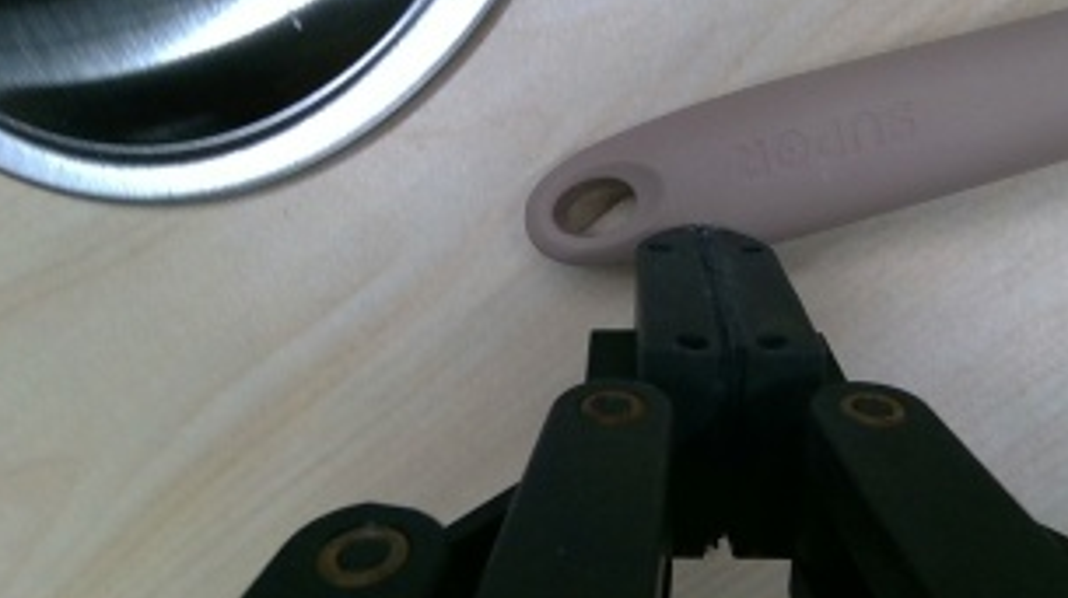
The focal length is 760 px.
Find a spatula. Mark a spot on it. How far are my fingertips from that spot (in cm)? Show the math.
Where the fingertips would meet: at (716, 307), depth: about 11.2 cm
Spatula: at (992, 92), depth: about 10.2 cm
Forward = object depth - fingertip depth = 10.2 - 11.2 = -1.0 cm
Right of the fingertips: about 3.7 cm
Down from the fingertips: about -2.9 cm
Distance = sqrt(forward^2 + right^2 + down^2) = sqrt((-1.0)^2 + 3.7^2 + (-2.9)^2) = 4.8 cm
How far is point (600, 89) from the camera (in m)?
0.12
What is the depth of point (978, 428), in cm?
11.6
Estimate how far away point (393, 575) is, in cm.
5.6
